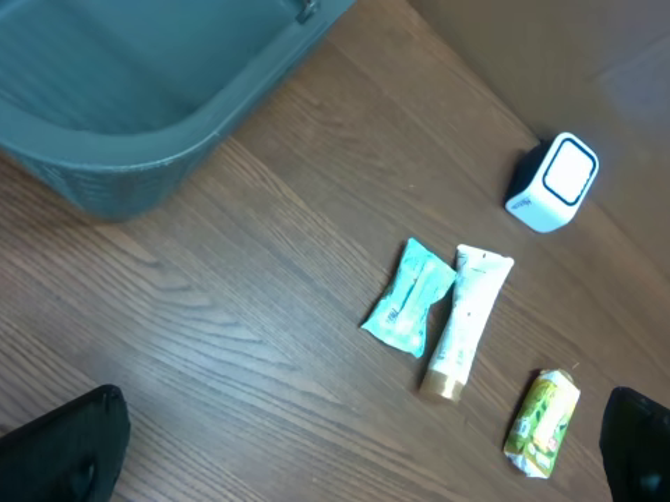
Of the surface at 429,57 and the surface at 184,409, which one is farther from the camera?
The surface at 429,57, by depth.
If you measured from the camera, how much farther would the surface at 332,127 be than the surface at 207,179?
Depth difference is 76 mm.
The surface at 0,113 vs the surface at 376,328: is the first one nearer the camera?
yep
What is the depth value of the surface at 0,463?
It's about 71 mm away.
